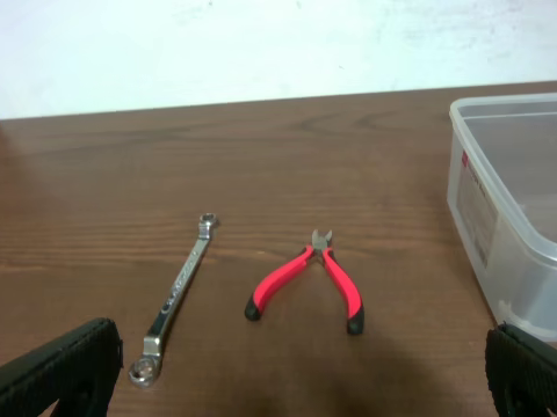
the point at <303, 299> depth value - 29.7 cm
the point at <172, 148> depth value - 51.7 cm
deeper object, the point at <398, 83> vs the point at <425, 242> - the point at <398, 83>
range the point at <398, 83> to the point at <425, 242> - 34.5 cm
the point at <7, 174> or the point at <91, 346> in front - the point at <91, 346>
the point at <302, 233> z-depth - 35.6 cm
